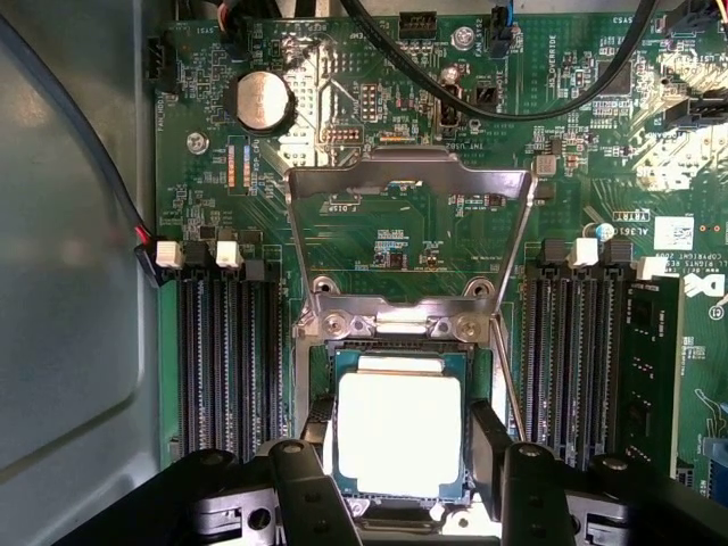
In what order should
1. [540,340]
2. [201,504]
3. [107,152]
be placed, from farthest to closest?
1. [540,340]
2. [107,152]
3. [201,504]

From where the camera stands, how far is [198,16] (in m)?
0.167

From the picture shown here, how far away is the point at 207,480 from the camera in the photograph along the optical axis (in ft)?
0.290

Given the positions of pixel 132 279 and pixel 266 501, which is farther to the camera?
pixel 132 279

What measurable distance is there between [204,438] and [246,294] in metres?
0.058

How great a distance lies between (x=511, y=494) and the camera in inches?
3.18

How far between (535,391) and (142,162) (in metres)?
0.163

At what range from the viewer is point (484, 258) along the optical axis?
0.526ft

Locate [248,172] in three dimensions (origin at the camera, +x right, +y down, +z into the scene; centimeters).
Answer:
(-4.2, -3.9, 16.3)

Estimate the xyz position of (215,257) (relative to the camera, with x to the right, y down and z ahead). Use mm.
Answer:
(-51, -7, 155)

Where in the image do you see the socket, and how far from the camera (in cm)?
(393, 328), 15.7 cm

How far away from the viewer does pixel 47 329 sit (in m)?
0.117

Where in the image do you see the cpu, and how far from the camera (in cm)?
(399, 431), 15.7 cm

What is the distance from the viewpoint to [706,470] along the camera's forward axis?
0.524ft

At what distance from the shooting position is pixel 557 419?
0.523ft

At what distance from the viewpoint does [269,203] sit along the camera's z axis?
16.4 centimetres

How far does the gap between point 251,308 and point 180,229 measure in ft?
0.133

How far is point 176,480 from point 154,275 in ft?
0.287
